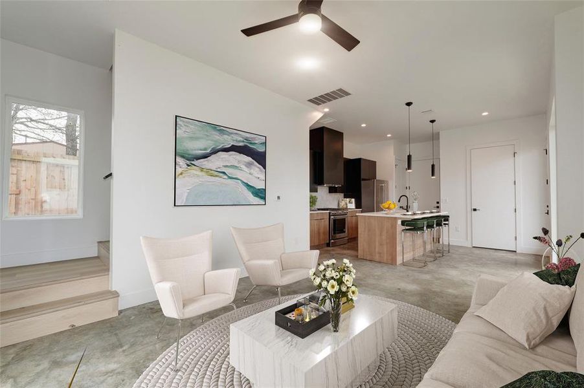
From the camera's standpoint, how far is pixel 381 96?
4586mm

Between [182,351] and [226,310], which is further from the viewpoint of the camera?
[226,310]

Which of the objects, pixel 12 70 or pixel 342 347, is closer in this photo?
pixel 342 347

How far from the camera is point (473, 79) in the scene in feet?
13.0

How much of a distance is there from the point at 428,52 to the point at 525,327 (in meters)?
3.11

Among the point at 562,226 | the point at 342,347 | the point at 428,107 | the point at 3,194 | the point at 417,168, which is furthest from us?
the point at 417,168

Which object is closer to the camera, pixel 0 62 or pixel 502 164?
pixel 0 62

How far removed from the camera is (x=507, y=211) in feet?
19.5

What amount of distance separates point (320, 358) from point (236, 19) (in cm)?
302

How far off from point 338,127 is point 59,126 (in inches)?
210

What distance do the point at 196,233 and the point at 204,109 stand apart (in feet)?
5.55

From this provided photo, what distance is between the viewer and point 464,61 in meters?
3.44

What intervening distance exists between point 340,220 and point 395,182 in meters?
2.76

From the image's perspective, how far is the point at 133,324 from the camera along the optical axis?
2506 mm

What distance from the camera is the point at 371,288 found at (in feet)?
11.3

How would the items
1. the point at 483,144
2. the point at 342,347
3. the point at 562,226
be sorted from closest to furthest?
the point at 342,347, the point at 562,226, the point at 483,144

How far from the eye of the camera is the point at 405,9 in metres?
2.50

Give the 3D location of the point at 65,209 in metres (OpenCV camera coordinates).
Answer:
(-2.98, 0.20, 3.45)

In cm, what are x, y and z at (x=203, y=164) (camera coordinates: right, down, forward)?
(-119, -40, 353)

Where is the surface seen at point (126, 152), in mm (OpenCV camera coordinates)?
(-1837, -464, 2904)

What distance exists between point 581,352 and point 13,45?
5.45m

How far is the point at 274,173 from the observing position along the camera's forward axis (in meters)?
4.46

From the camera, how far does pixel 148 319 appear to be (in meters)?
2.60
